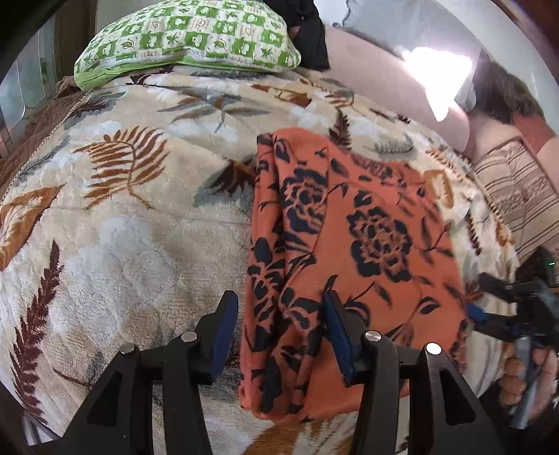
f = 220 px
what depth is the leaf-patterned blanket at 122,210 at
I need it in cm. Roughly is fine.
Answer:
15 cm.
What is the distance between the camera and the garment at 349,245 (cm)? Roughly is fine.
Answer:
15 cm.
Nearer to camera: pixel 291,378, or pixel 171,325?
Answer:
Pixel 291,378.
the camera and pixel 325,407 more than 20 cm apart? (yes/no)
Answer:
No.
What is the depth value of pixel 330,411 (cm)? Roughly is fine.
Answer:
9 cm.
Report the point-to-point distance between the garment at 349,245 and the leaf-patterned blanket at 122,210. I need it in cm. Roughly is fine.
Answer:
19 cm.
